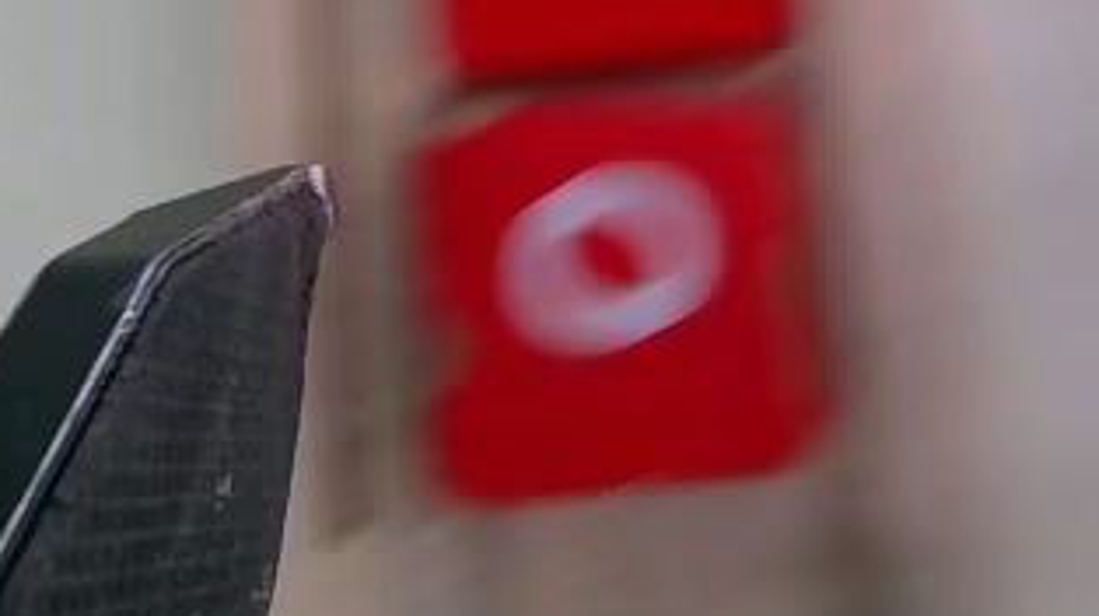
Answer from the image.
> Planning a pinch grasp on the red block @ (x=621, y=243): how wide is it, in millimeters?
31 millimeters
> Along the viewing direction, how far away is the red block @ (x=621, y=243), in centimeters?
11 centimeters
